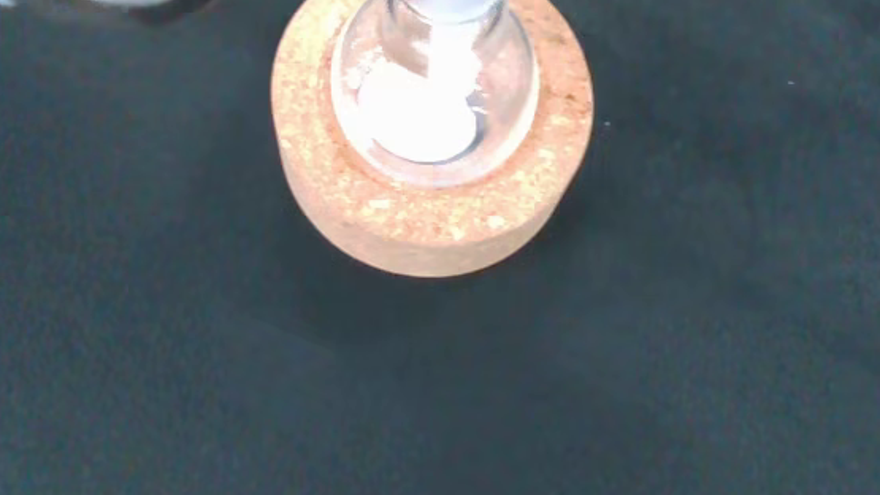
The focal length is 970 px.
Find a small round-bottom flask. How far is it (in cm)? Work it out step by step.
Position in the image: (435, 73)
Opposite edges: (335, 49), (531, 49)
Apparent size = 531 - 335 = 196 px
Physical size: about 4.6 cm
Distance = focal length * physical size / apparent size = 970 * 4.6 / 196 = 22.8 cm
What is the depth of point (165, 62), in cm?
26.1
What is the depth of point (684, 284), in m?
0.259
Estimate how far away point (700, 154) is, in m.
0.269
